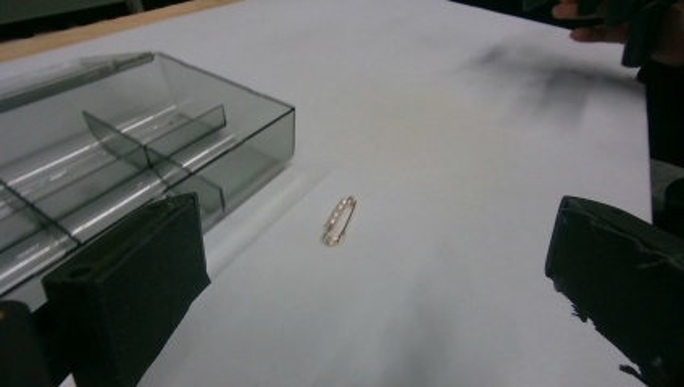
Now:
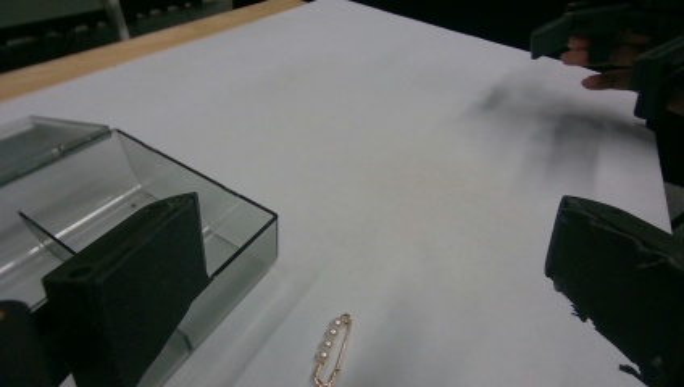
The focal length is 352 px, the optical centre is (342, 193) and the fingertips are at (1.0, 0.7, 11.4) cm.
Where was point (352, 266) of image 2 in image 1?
[357, 168]
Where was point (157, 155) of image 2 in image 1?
[193, 71]
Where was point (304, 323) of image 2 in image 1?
[316, 203]
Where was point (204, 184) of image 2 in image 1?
[232, 92]
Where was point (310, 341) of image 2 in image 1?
[321, 214]
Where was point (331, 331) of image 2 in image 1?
[339, 207]
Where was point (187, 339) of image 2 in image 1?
[223, 198]
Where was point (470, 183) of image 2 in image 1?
[464, 116]
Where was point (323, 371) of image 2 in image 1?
[332, 232]
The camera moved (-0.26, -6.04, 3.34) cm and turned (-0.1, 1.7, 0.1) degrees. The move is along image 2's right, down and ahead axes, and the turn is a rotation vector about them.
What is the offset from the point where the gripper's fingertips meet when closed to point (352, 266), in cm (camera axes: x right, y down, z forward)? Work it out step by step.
Same point in image 1: (357, 168)
Lens distortion: small
Without the rotation = (357, 168) rotated by (0.1, -1.7, -0.1) degrees = (347, 167)
Parallax in y = 167 - 266 = -99 px
Pixels from centre = 167 - 193 = -26 px
Depth = (focal length * move down - pixels from centre * move ahead) / parallax = (352 * (-6.04) - (-26) * 3.34) / (-99) = (-2126.08 - (-86.84)) / (-99) = -2039.24 / (-99) = 20.6 cm
Right of the camera = (x - centre x) * depth / focal length = (352 - 342) * 20.6 / 352 = 0.6 cm
Down from the camera = (y - centre y) * depth / focal length = (266 - 193) * 20.6 / 352 = 4.3 cm
From the fingertips = (right, down, depth) - fingertips = (0.6, 4.3, 20.6) - (1.0, 0.7, 11.4) = (-0.4, 3.6, 9.2) cm
If I closed now, would that point be between the fingertips? no
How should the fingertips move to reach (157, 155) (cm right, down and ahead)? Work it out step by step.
Same point in image 1: (193, 71)
Lens distortion: small
Without the rotation = (193, 71) rotated by (0.1, -1.7, -0.1) degrees = (180, 69)
Parallax in y = 69 - 155 = -86 px
Pixels from centre = 69 - 193 = -124 px
Depth = (focal length * move down - pixels from centre * move ahead) / parallax = (352 * (-6.04) - (-124) * 3.34) / (-86) = (-2126.08 - (-414.16)) / (-86) = -1711.92 / (-86) = 19.9 cm
Right of the camera = (x - centre x) * depth / focal length = (157 - 342) * 19.9 / 352 = -10.5 cm
Down from the camera = (y - centre y) * depth / focal length = (155 - 193) * 19.9 / 352 = -2.1 cm
From the fingertips = (right, down, depth) - fingertips = (-10.5, -2.1, 19.9) - (1.0, 0.7, 11.4) = (-11.5, -2.8, 8.5) cm
If I closed now, would that point be between the fingertips? no
